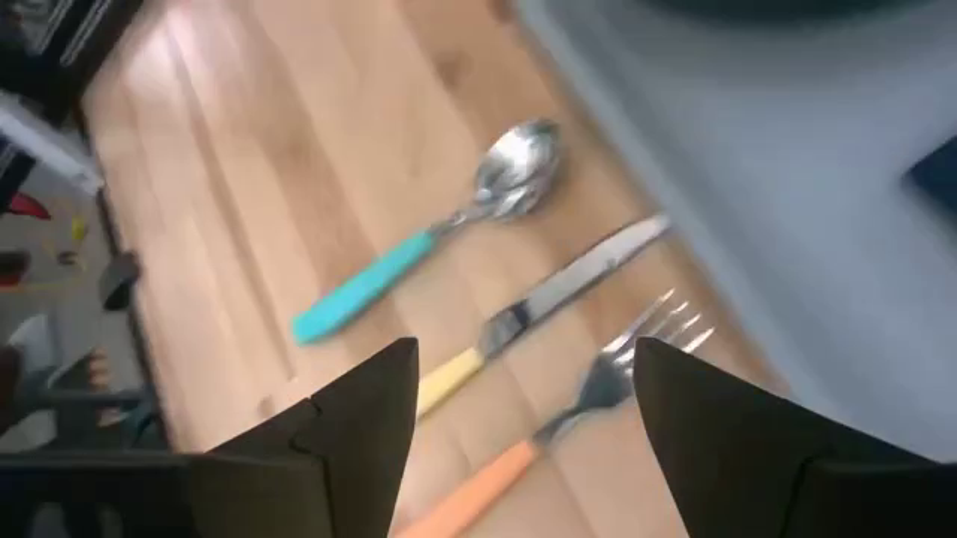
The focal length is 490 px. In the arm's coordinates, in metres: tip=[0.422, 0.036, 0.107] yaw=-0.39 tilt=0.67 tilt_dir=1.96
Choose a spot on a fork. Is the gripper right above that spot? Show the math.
Fork: pixel (606, 387)
Where the gripper would land: (634, 337)
Offset right in the image: about -0.012 m
Offset up in the image: about -0.022 m
Image right, in the arm's axes = (cos(yaw), sin(yaw)) = (cos(-0.39), sin(-0.39)) = (0.925, -0.380)
Image up, in the arm's axes = (-sin(yaw), cos(yaw)) = (0.380, 0.925)
Move = offset right * image right + offset up * image up = -0.012 * (0.925, -0.380) + (-0.022) * (0.380, 0.925) = (-0.019, -0.016) m
New position = tip + move = (0.422, 0.036) + (-0.019, -0.016) = (0.403, 0.020) m
Length of the move = sqrt((-0.019)^2 + (-0.016)^2) = 0.025 m
Lined up (within 0.02 m)? 0.025 >= 0.02, so no
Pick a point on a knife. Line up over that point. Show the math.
Knife: pixel (616, 248)
Where the gripper would land: (634, 337)
Offset right in the image: about -0.007 m
Offset up in the image: about 0.039 m
Image right, in the arm's axes = (cos(yaw), sin(yaw)) = (cos(-0.39), sin(-0.39)) = (0.925, -0.380)
Image up, in the arm's axes = (-sin(yaw), cos(yaw)) = (0.380, 0.925)
Move = offset right * image right + offset up * image up = -0.007 * (0.925, -0.380) + 0.039 * (0.380, 0.925) = (0.008, 0.039) m
New position = tip + move = (0.422, 0.036) + (0.008, 0.039) = (0.430, 0.075) m
Length of the move = sqrt(0.008^2 + 0.039^2) = 0.040 m
Lined up before the move (within 0.02 m)? 0.040 >= 0.02, so no
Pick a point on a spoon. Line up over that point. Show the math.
Spoon: pixel (516, 171)
Where the gripper would land: (634, 337)
Offset right in the image: about -0.049 m
Offset up in the image: about 0.077 m
Image right, in the arm's axes = (cos(yaw), sin(yaw)) = (cos(-0.39), sin(-0.39)) = (0.925, -0.380)
Image up, in the arm's axes = (-sin(yaw), cos(yaw)) = (0.380, 0.925)
Move = offset right * image right + offset up * image up = -0.049 * (0.925, -0.380) + 0.077 * (0.380, 0.925) = (-0.016, 0.090) m
New position = tip + move = (0.422, 0.036) + (-0.016, 0.090) = (0.406, 0.126) m
Length of the move = sqrt((-0.016)^2 + 0.090^2) = 0.091 m
Lined up before the move (within 0.02 m)? 0.091 >= 0.02, so no
